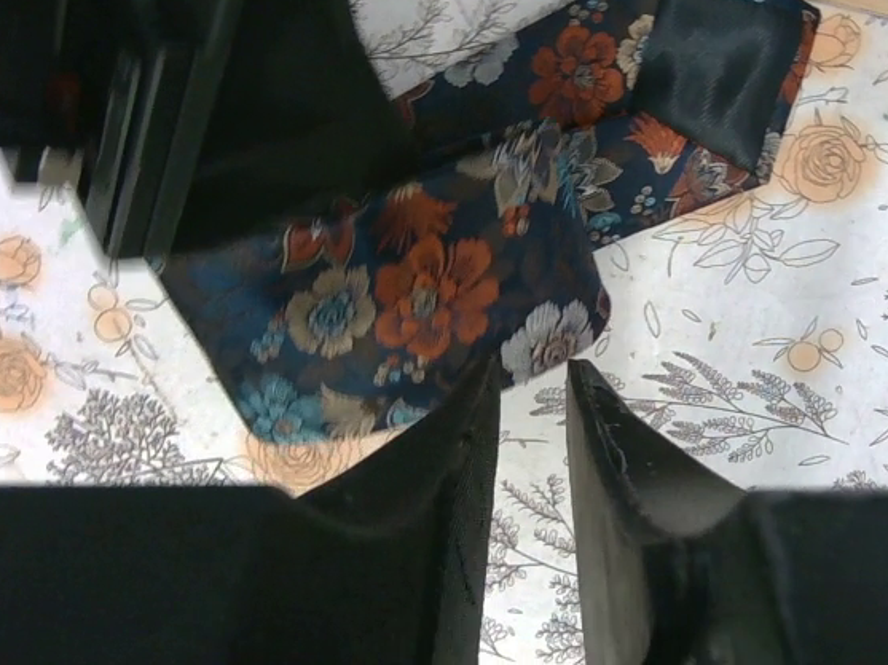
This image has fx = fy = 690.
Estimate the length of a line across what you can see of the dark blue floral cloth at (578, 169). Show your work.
Physical span ≈ 20.6 cm
Edges: (223, 383), (815, 28)
Span in the image = sqrt((815 - 223)^2 + (383 - 28)^2) = 690 px
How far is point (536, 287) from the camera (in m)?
0.174
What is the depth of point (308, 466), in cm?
24.3
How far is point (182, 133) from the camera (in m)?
0.116
